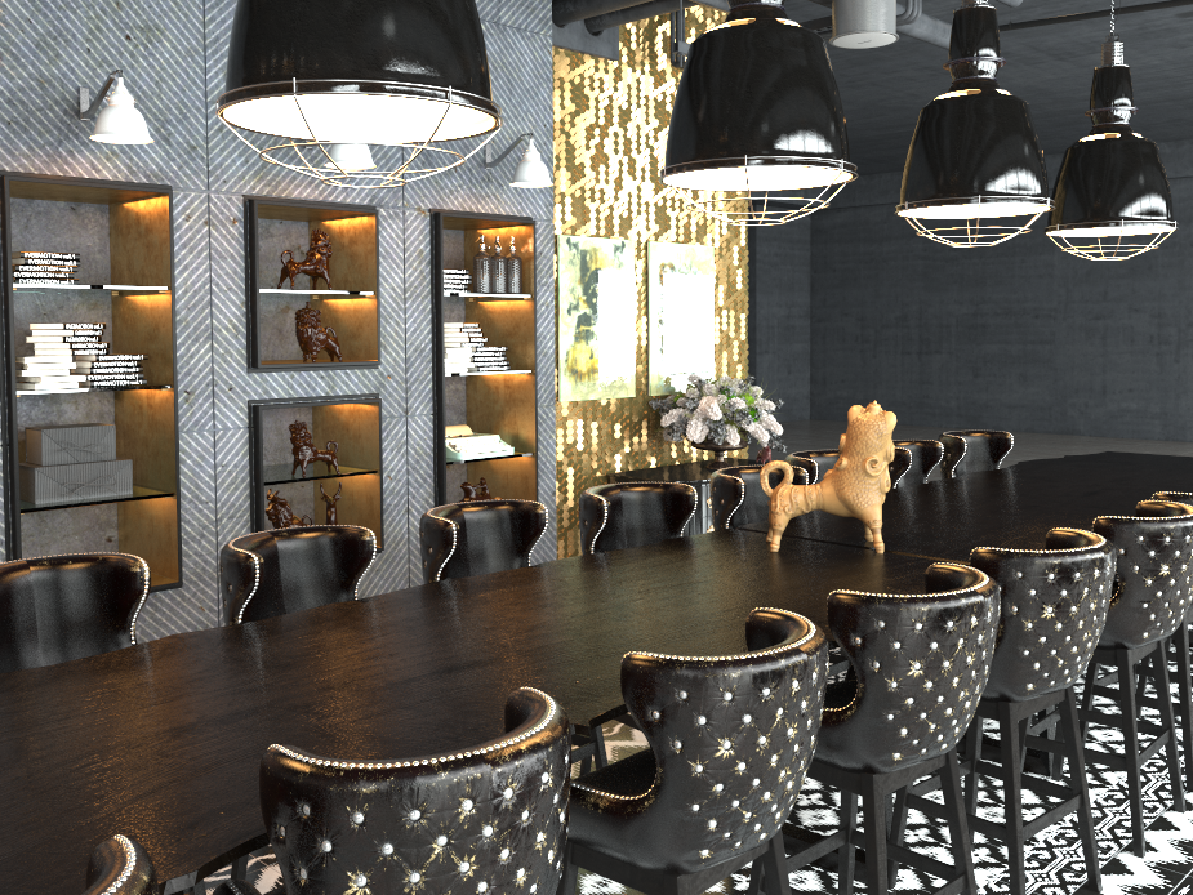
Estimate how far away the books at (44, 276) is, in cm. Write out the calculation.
Endpoints: (13, 277), (74, 275)
Actual size ≈ 26.1 cm
Apparent size = √((74 − 13)² + (277 − 275)²) = 61 px
Focal length ≈ 1140 px
Depth = focal length × actual size ÷ apparent size = 1140 × 26.1 ÷ 61 = 487.8 cm
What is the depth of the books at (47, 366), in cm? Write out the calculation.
Endpoints: (23, 367), (76, 367)
Actual size ≈ 23.0 cm
Apparent size = 76 − 23 = 53 px
Depth = focal length × actual size ÷ apparent size = 1140 × 23.0 ÷ 53 = 494.7 cm
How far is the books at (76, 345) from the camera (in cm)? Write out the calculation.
Endpoints: (32, 345), (108, 343)
Actual size ≈ 33.5 cm
Apparent size = √((108 − 32)² + (345 − 343)²) = 76 px
Depth = focal length × actual size ÷ apparent size = 1140 × 33.5 ÷ 76 = 502.5 cm
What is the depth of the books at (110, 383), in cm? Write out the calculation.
Endpoints: (80, 382), (146, 387)
Actual size ≈ 29.8 cm
Apparent size = √((146 − 80)² + (387 − 382)²) = 66 px
Depth = focal length × actual size ÷ apparent size = 1140 × 29.8 ÷ 66 = 514.7 cm
